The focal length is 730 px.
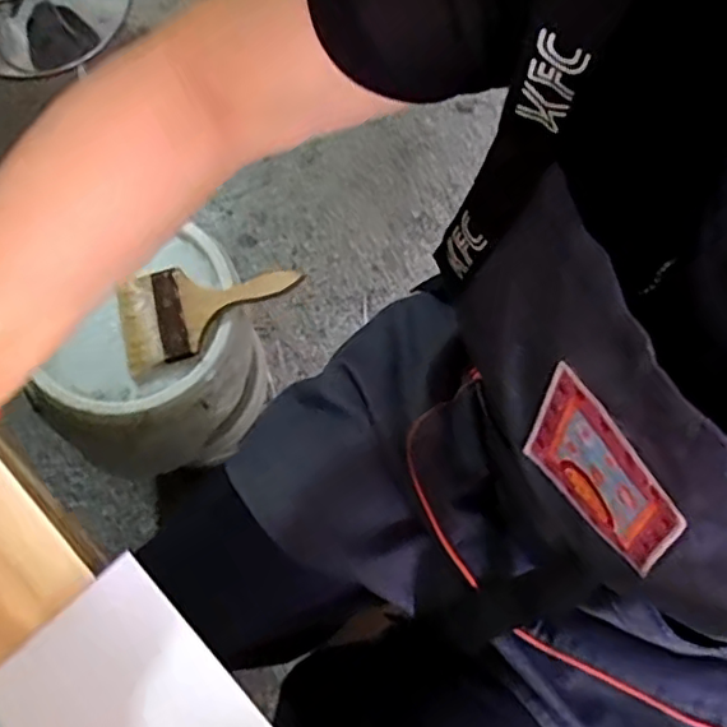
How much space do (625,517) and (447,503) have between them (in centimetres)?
18.8

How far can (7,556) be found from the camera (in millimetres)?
391

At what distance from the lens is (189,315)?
0.79m

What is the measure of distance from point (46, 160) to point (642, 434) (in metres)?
0.27

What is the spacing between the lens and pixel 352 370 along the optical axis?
554 millimetres

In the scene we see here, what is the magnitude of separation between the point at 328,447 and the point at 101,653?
8.04 inches

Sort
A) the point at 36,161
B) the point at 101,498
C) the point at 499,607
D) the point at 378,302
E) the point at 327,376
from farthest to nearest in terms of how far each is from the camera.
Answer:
the point at 378,302 → the point at 101,498 → the point at 327,376 → the point at 499,607 → the point at 36,161

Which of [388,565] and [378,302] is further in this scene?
[378,302]

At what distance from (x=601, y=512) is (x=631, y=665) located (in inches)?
6.99

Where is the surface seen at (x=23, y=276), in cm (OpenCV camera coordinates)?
(-14.7, -3.8, 31.4)

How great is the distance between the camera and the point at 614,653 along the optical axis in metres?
0.46

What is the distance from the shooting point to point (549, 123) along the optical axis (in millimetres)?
287

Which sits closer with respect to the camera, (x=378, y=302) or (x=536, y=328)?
(x=536, y=328)

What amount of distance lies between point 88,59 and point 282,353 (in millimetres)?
738

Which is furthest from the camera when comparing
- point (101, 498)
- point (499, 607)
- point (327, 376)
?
point (101, 498)

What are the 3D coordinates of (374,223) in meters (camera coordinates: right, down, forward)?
(0.020, -0.256, 1.347)

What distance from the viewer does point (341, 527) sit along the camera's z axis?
504 millimetres

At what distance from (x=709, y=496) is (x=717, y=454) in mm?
23

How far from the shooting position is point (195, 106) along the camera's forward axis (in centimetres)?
33.3

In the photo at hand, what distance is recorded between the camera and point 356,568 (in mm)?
499

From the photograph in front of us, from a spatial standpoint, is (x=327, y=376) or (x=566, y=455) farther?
(x=327, y=376)

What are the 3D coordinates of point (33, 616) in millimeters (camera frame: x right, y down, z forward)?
(-180, 138, 397)

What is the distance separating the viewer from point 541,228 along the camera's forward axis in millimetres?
310
